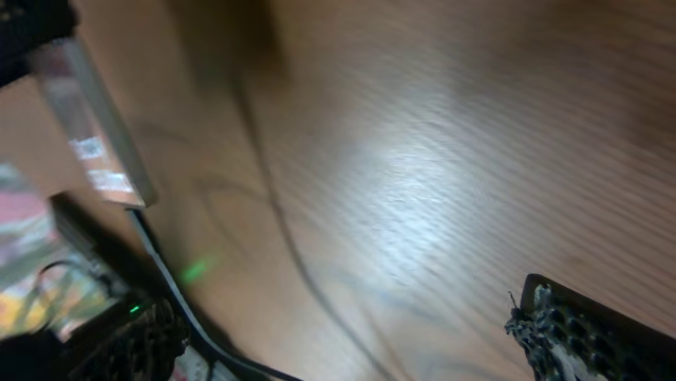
Operator: Less than 40 centimeters between the lens and point x=354, y=176? True or false?
Robot: true
Operator: Along the viewing direction, how far away is point x=135, y=78? Answer in a sentence.
Robot: Point x=135, y=78 sits about 26.3 centimeters away.
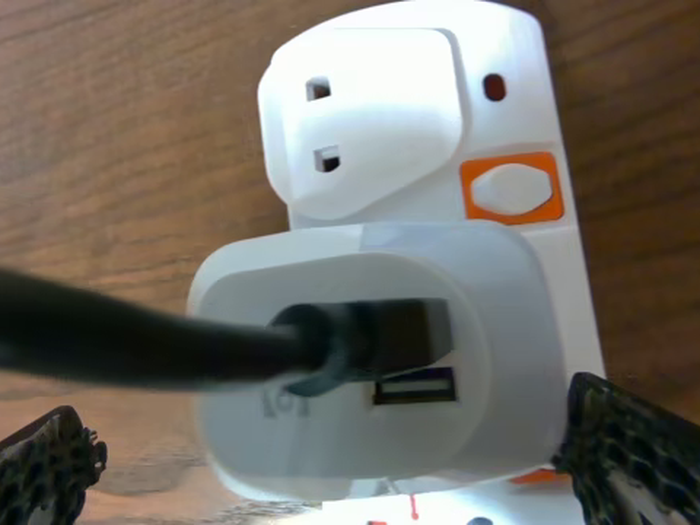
Operator: Less than 7 centimeters between the lens and point x=655, y=64? True or false?
Robot: false
Operator: Along the viewing direction, how far away is point x=355, y=452? Answer in a sentence.
Robot: Point x=355, y=452 sits about 7.8 centimeters away.
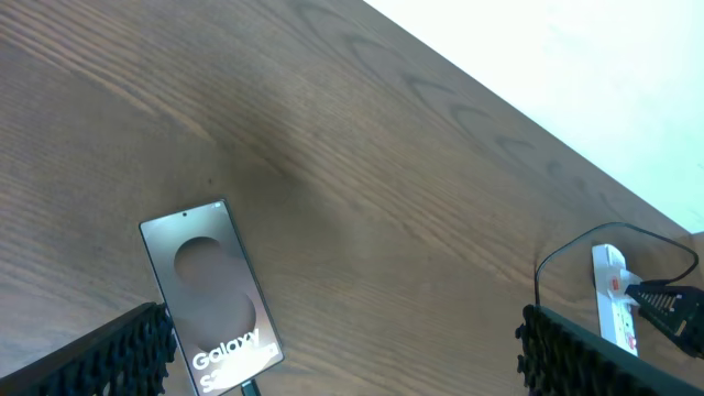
Operator: Less than 30 centimeters between the lens and point x=464, y=105? True or false?
Robot: false
Operator: Along the viewing direction, how far away is point x=218, y=293? Answer in a sentence.
Robot: Point x=218, y=293 sits about 31.7 centimeters away.
